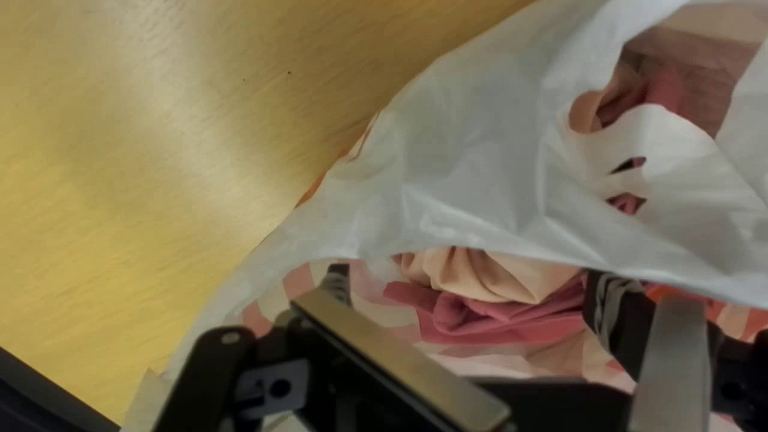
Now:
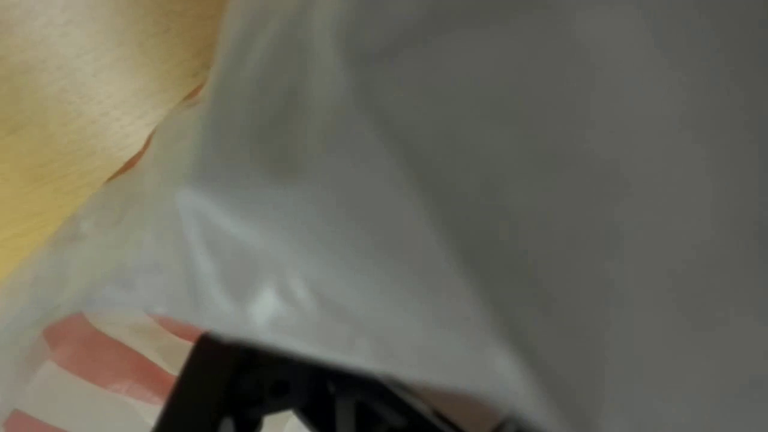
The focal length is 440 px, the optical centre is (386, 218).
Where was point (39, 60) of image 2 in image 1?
[232, 135]
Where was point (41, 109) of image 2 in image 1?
[228, 167]
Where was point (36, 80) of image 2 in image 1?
[228, 148]
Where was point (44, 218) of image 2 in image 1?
[219, 245]
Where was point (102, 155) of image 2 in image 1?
[263, 196]
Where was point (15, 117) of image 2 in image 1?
[211, 174]
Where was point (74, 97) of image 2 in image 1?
[250, 157]
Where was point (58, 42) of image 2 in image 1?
[245, 123]
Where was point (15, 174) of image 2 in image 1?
[205, 214]
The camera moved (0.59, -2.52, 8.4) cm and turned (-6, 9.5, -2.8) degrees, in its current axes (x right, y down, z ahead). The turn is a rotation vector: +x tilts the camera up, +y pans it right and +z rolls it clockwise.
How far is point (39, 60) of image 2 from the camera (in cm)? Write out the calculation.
In image 1: (232, 135)
Lens distortion: small
Without the rotation = (232, 135) rotated by (6, -9.5, 2.8) degrees = (144, 67)
Disparity in x = 144 - 39 = 105 px
Pixels from centre = 144 - 386 = -242 px
Depth = (focal length × move right - pixels from centre × move ahead) / disparity = (440 × 0.59 - (-242) × 8.4) / 105 = (259.6 - (-2032.8)) / 105 = 2292.4 / 105 = 21.8 cm
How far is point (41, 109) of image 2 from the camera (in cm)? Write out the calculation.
In image 1: (228, 167)
Lens distortion: small
Without the rotation = (228, 167) rotated by (6, -9.5, 2.8) degrees = (140, 103)
Disparity in x = 140 - 41 = 99 px
Pixels from centre = 140 - 386 = -246 px
Depth = (focal length × move right - pixels from centre × move ahead) / disparity = (440 × 0.59 - (-246) × 8.4) / 99 = (259.6 - (-2066.4)) / 99 = 2326 / 99 = 23.5 cm
